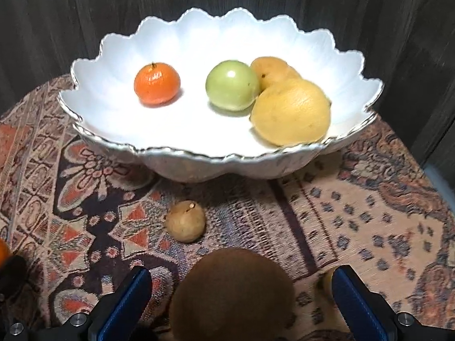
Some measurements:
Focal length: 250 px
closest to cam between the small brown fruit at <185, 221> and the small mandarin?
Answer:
the small brown fruit
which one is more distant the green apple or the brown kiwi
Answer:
the green apple
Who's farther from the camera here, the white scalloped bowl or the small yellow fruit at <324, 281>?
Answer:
the small yellow fruit
